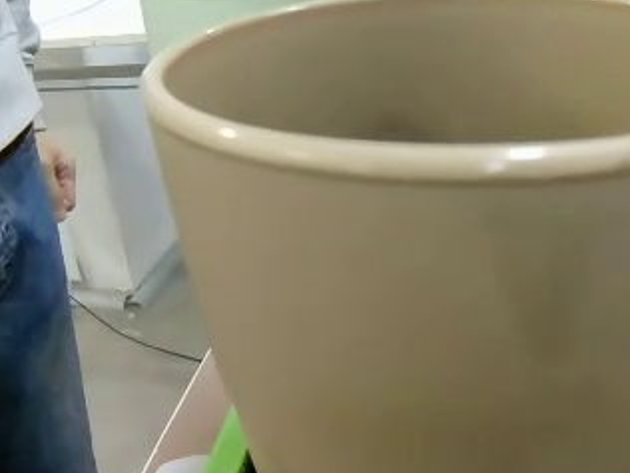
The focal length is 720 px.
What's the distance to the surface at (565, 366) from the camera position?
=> Its depth is about 61 millimetres.
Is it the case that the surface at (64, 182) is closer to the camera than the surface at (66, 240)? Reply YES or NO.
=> YES
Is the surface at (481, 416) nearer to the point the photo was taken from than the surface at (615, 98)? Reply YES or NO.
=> YES
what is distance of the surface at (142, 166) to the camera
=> Somewhere near 2077 millimetres.
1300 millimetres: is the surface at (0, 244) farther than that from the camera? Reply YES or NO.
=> NO
